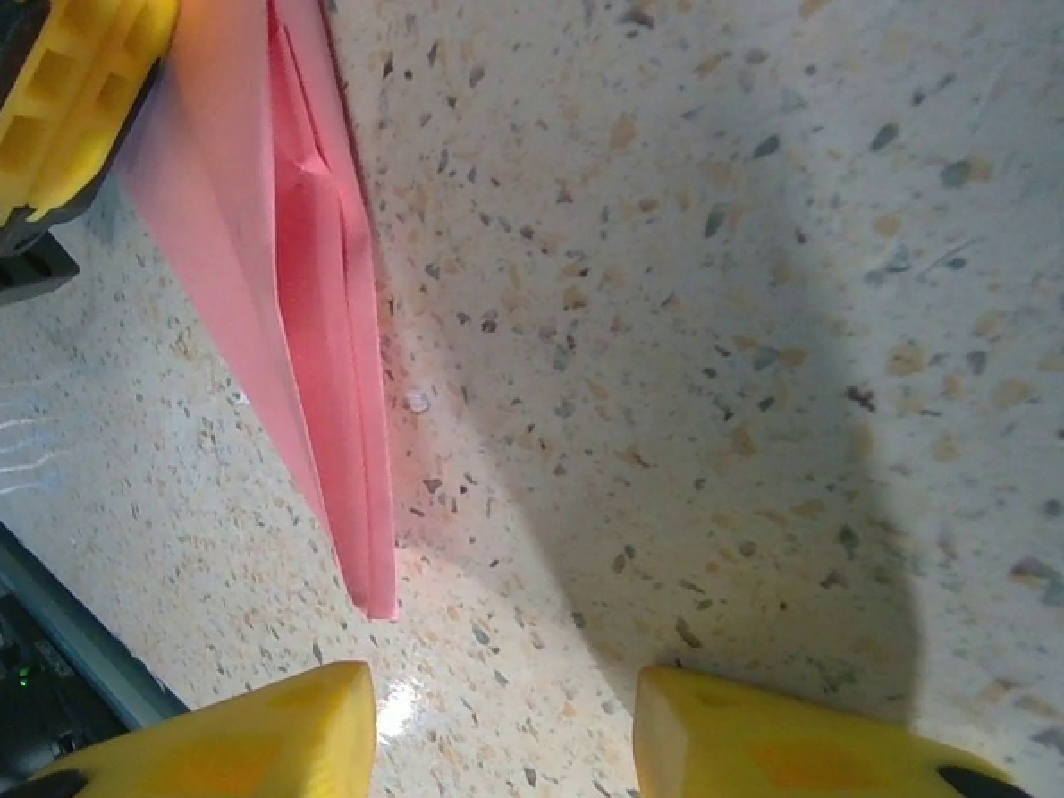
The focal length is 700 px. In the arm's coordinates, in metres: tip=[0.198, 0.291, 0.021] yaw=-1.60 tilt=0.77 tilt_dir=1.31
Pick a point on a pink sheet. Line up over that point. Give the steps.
Pink sheet: at (235, 169)
Going straight down, the gripper lands at: (563, 656)
Error right in the picture ≈ -0.064 m
Error up in the picture ≈ 0.069 m
Picture right, in the arm's axes = (cos(yaw), sin(yaw)) = (cos(-1.60), sin(-1.60)) = (-0.029, -1.000)
Picture up, in the arm's axes = (-sin(yaw), cos(yaw)) = (1.000, -0.029)
Move = error right × picture right + error up × picture up = -0.064 × (-0.029, -1.000) + 0.069 × (1.000, -0.029) = (0.071, 0.062) m
New position = tip + move = (0.198, 0.291) + (0.071, 0.062) = (0.269, 0.353) m
Distance to move = √(0.071² + 0.062²) = 0.094 m
Lined up before moving (within 0.02 m)? 0.094 ≥ 0.02, so no
